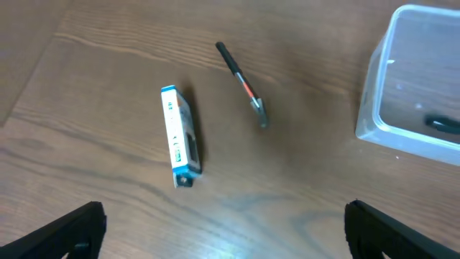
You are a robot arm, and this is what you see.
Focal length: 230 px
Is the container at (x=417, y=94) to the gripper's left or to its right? Right, I think.
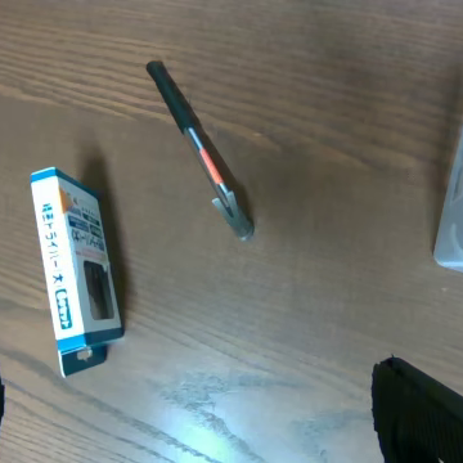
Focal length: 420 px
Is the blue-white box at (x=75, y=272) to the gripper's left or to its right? Left, I think.
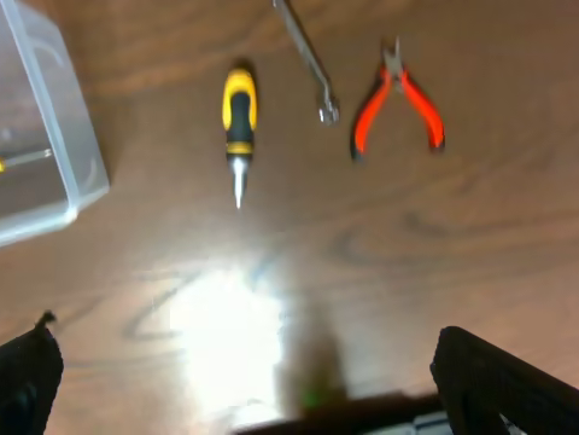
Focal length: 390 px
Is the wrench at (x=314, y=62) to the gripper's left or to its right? Right, I think.
